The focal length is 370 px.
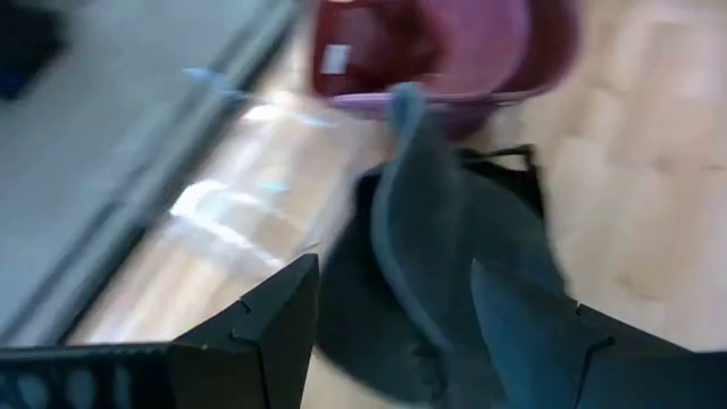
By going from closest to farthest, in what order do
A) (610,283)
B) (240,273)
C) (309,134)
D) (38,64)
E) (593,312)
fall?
(593,312) < (610,283) < (240,273) < (309,134) < (38,64)

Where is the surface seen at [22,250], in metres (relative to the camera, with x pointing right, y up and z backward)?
(-1.601, -0.197, -1.691)

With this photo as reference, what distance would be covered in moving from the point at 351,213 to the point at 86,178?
199.8 centimetres

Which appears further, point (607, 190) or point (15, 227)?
point (15, 227)

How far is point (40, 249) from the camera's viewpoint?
1.676m

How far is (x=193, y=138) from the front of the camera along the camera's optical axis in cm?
49.4

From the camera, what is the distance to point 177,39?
2.076 m

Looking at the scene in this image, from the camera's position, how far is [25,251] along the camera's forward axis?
1.685 m

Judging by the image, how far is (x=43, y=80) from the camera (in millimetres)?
2141

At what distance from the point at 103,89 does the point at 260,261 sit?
2212 mm

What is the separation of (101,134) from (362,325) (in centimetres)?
213.1

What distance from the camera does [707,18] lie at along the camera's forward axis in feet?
1.414

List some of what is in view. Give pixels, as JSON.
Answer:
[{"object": "dark hat", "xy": [456, 273]}]

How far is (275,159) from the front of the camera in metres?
0.469

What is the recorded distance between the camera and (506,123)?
0.428 m

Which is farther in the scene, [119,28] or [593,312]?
[119,28]

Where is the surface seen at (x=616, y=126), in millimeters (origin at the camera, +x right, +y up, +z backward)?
(274, 90, -400)

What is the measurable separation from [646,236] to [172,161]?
0.549 metres
